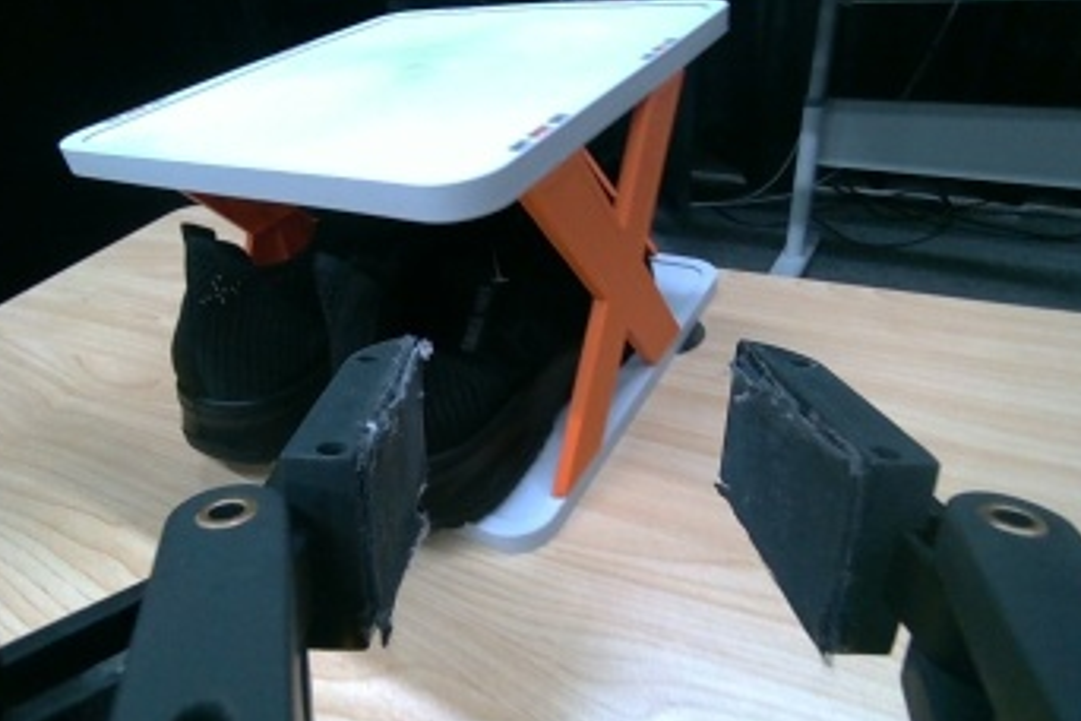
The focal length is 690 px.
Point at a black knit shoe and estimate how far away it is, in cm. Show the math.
Pixel: (248, 339)
Edge pixels: (240, 459), (261, 267)
Size in pixels = sqrt((261 - 240)**2 + (459 - 267)**2) = 193 px
True size ~ 9.6 cm
Depth = focal length * true size / size in pixels = 690 * 9.6 / 193 = 34.3 cm
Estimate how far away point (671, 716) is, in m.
0.241
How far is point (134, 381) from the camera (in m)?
0.462
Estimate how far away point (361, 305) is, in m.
0.274
